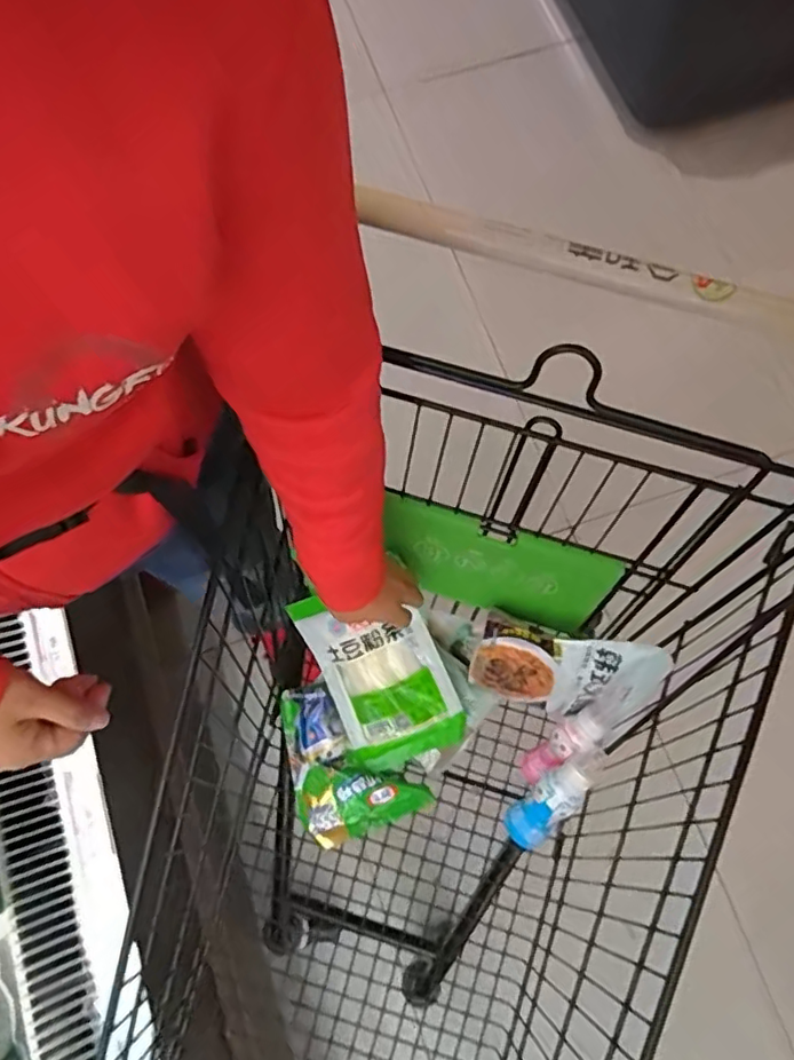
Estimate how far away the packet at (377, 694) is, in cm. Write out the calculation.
Opposite edges: (314, 596), (388, 770)
True span ≈ 23.5 cm
Apparent span = √((388 − 314)² + (770 − 596)²) = 189 px
Focal length ≈ 670 px
Depth = focal length × true span / apparent span = 670 × 23.5 / 189 = 83.3 cm
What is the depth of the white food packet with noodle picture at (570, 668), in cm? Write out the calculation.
Opposite edges: (471, 654), (658, 694)
True span ≈ 22.4 cm
Apparent span = √((658 − 471)² + (694 − 654)²) = 191 px
Depth = focal length × true span / apparent span = 670 × 22.4 / 191 = 78.6 cm
